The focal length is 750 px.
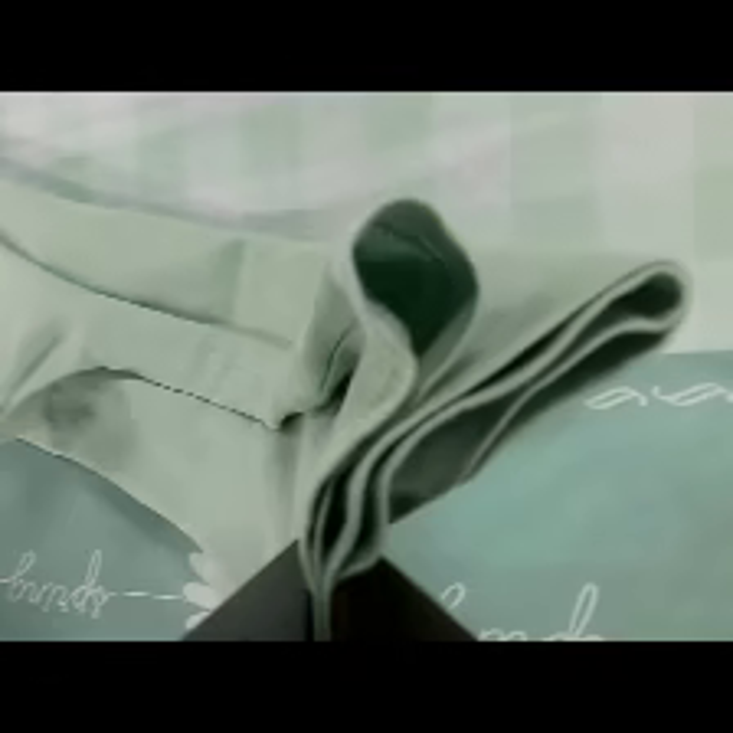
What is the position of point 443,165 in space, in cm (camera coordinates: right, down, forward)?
(6.4, -12.4, 38.3)

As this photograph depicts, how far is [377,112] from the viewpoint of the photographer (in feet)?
1.307

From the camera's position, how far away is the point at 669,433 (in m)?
0.339

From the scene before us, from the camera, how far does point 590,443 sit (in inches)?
13.95

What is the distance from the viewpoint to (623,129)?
342mm

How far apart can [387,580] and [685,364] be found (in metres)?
0.236

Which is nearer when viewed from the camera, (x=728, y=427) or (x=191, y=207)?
(x=728, y=427)

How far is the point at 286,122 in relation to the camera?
425mm

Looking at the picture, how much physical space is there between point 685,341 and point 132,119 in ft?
1.154

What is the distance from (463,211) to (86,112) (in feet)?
0.890

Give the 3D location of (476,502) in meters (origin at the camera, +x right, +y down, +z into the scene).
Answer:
(0.080, 0.048, 0.380)

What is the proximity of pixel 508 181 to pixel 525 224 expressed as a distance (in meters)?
0.023

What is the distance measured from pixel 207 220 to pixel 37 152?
15.6 centimetres

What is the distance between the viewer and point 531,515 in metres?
0.368

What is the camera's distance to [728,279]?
1.069 ft

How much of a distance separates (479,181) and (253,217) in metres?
0.134

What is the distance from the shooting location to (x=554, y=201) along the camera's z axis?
0.358 m

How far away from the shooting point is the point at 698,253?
0.330 metres

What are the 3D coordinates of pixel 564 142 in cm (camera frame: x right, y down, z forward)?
(11.6, -12.5, 35.4)

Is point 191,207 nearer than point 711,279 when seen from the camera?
No
